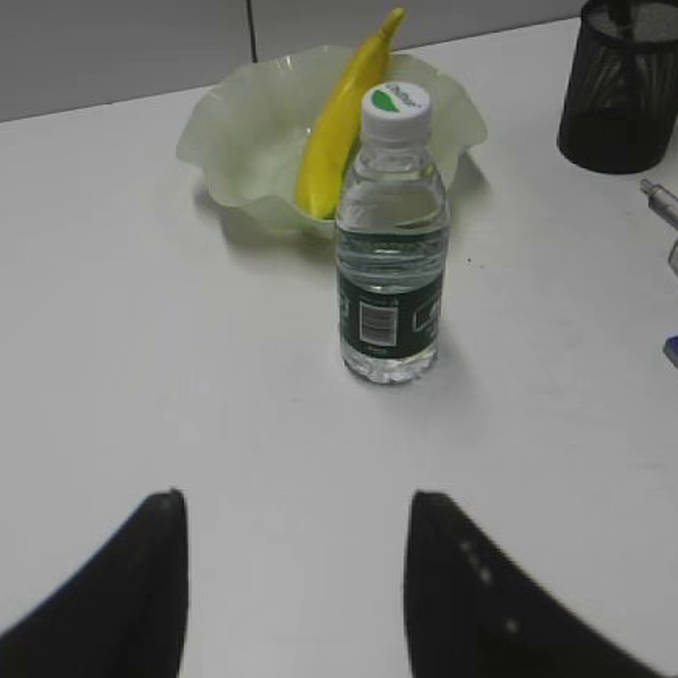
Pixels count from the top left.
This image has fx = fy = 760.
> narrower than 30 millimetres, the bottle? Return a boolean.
False
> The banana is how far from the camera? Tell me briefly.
Roughly 569 millimetres from the viewpoint.
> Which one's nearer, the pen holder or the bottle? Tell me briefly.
The bottle, I think.
